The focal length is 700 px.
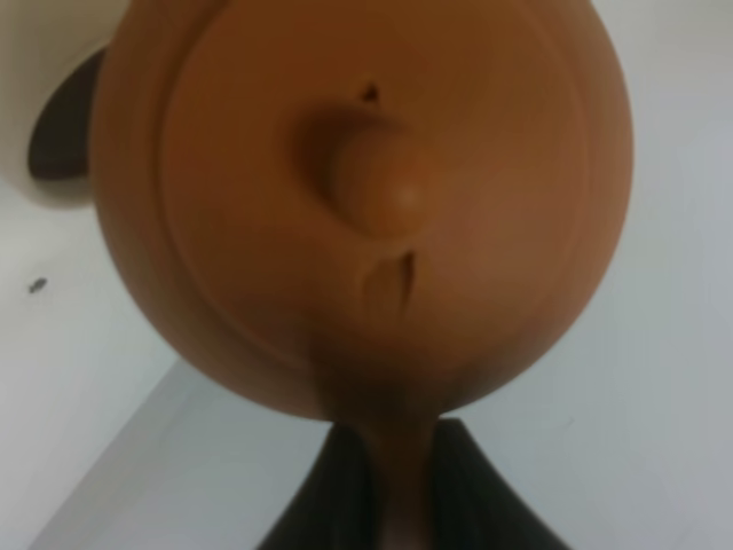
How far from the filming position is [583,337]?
0.441 meters

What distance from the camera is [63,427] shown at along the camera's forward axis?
0.383 metres

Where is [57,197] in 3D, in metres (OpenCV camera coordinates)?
(-0.072, -0.018, 0.163)

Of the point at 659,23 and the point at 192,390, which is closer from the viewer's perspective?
the point at 659,23

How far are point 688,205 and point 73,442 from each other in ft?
1.274

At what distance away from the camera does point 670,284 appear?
42.6cm

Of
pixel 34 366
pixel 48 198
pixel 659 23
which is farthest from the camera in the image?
pixel 659 23

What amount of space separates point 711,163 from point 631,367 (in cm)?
13.1

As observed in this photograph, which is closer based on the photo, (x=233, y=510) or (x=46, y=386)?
(x=46, y=386)

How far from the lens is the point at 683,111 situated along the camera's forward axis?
41.4 cm

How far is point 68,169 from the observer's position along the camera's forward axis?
164 millimetres

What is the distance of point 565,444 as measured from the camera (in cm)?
45.1

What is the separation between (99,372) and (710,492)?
1.205ft

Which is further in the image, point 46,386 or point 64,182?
point 46,386

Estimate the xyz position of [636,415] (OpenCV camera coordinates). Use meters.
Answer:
(0.167, 0.087, 0.439)

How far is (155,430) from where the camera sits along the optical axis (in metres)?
0.495

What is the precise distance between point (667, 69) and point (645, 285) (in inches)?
5.05

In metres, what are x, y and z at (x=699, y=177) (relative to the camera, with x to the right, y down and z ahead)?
(0.194, -0.059, 0.415)

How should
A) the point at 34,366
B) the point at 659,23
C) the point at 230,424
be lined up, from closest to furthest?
the point at 34,366 → the point at 659,23 → the point at 230,424

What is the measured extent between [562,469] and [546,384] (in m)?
0.056

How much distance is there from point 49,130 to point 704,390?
40.3 centimetres

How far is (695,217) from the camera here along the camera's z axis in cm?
41.8

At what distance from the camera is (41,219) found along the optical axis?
237 millimetres
